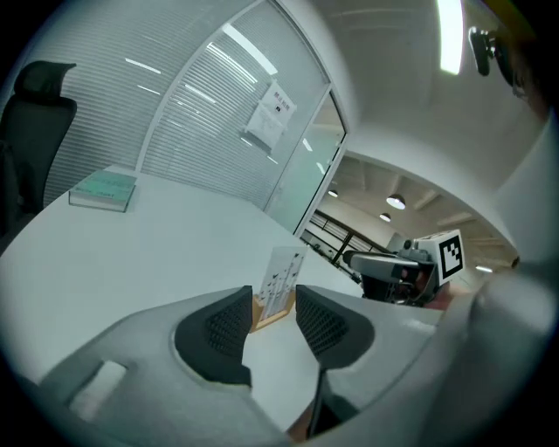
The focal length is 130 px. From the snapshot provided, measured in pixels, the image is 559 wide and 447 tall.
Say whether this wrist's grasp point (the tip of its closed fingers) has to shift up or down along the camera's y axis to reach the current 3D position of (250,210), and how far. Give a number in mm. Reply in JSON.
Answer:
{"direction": "up", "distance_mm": 133}

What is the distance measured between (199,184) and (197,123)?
1.296 ft

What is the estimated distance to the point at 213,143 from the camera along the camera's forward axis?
73.6 centimetres

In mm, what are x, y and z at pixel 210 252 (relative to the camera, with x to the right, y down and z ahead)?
(-178, 80, 320)

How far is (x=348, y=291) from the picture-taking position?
1.461 feet

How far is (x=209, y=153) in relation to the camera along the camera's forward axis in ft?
2.46

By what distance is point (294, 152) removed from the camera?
4.097ft

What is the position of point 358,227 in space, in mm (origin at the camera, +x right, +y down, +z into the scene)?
(3131, 191, 4720)

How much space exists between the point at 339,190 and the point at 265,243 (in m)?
5.17

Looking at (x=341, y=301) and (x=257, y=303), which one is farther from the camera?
(x=257, y=303)

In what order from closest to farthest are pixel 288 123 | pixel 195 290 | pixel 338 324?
1. pixel 338 324
2. pixel 195 290
3. pixel 288 123

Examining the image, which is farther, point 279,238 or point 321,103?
point 321,103

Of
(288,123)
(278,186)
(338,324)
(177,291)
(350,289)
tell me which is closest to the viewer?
(338,324)

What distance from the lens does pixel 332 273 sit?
1.805 feet

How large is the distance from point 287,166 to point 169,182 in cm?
103.9

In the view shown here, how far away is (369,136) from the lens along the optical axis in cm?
171.7

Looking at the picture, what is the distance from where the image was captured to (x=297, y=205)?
196.1 cm

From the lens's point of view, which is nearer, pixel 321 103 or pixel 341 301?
pixel 341 301

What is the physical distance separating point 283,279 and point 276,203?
1.43 m

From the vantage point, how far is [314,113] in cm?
113.3

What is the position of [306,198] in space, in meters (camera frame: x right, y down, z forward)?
(0.428, -0.377, 2.021)

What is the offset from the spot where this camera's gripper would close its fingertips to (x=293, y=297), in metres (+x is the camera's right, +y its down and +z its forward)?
(0.021, 0.099, 0.137)

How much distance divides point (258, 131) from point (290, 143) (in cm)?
38.0

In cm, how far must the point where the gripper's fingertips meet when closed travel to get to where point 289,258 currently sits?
9.8

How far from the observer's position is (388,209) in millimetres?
4143

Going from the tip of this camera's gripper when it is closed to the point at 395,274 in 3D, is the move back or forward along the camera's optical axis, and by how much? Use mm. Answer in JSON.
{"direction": "forward", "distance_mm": 30}

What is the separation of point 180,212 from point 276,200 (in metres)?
1.22
